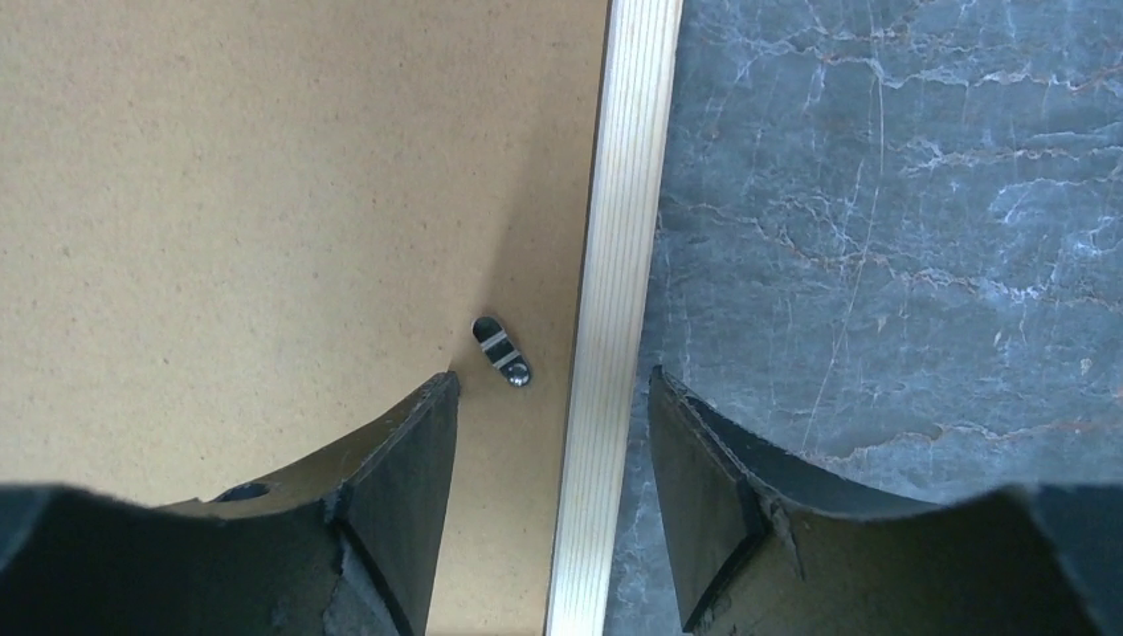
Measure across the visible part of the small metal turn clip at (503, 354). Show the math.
Actual size ~ 2.3 cm
Edges: (478, 319), (525, 384)
Size in the image = sqrt((525 - 478)**2 + (384 - 319)**2) = 80 px
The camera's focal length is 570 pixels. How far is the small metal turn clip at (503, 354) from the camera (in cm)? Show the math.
Distance from the camera = focal length * actual size / size in the image = 570 * 2.3 / 80 = 16.4 cm
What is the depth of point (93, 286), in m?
0.150
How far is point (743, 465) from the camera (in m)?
0.085
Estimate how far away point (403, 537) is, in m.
0.093
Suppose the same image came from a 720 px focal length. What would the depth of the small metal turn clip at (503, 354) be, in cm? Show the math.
Distance from the camera = focal length * actual size / size in the image = 720 * 2.3 / 80 = 20.7 cm
